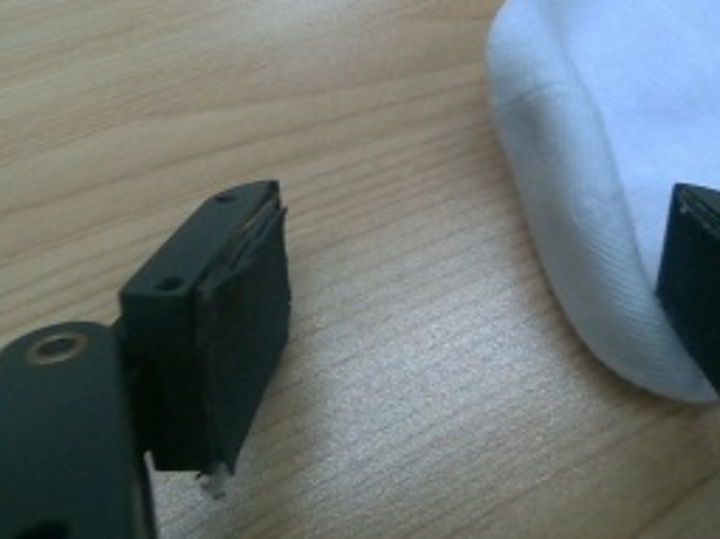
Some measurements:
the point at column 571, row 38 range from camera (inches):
4.3
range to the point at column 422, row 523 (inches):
3.7
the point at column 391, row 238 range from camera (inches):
4.4
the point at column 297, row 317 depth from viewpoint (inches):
4.2
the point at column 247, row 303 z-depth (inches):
3.2
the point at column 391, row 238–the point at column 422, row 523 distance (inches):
1.9
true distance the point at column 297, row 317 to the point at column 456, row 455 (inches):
1.4
